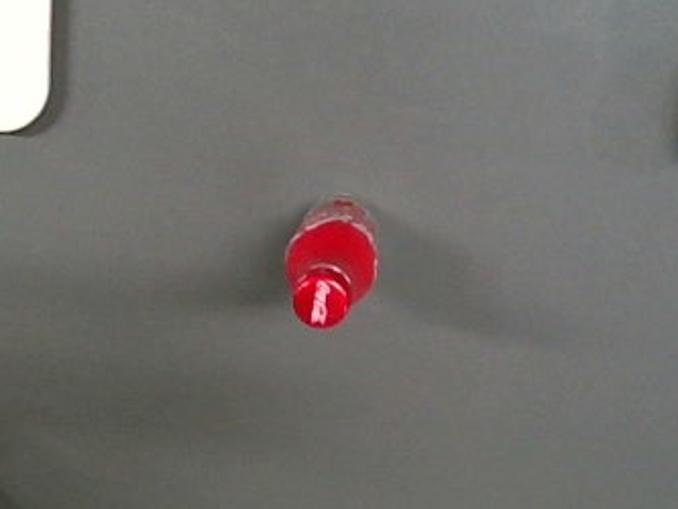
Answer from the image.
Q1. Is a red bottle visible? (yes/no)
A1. yes

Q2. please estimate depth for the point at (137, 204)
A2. around 0.558 m

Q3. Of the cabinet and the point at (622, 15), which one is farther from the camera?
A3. not found

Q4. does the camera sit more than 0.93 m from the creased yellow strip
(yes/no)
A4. creased yellow strip not visible

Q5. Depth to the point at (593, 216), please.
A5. around 0.544 m

